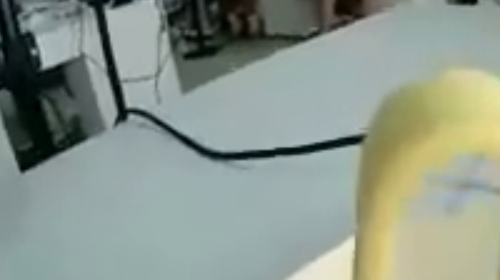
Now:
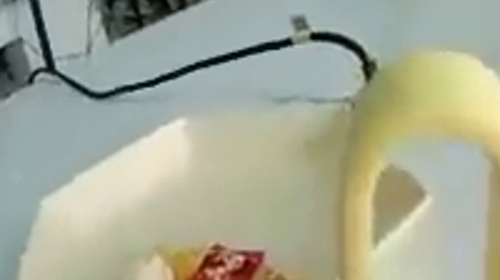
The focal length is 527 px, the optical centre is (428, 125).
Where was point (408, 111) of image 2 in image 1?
moved
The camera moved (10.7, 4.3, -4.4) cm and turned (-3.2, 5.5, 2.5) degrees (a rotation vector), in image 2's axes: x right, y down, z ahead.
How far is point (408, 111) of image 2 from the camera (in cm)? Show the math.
Same point in image 1: it moved, so can't triangulate
Estimated depth: about 5.7 cm
